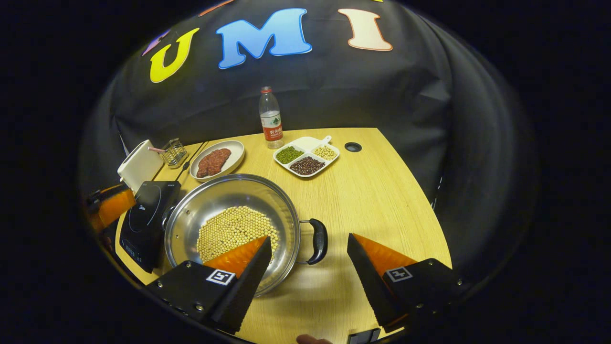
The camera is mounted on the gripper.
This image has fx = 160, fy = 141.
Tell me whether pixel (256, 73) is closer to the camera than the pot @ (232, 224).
nope

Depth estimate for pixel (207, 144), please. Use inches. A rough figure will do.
22 in

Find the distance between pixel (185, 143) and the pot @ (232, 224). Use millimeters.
614 mm

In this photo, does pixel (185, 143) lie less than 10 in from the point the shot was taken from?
nope

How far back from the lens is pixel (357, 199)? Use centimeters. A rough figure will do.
31 cm

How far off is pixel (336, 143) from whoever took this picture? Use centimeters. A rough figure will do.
48 cm

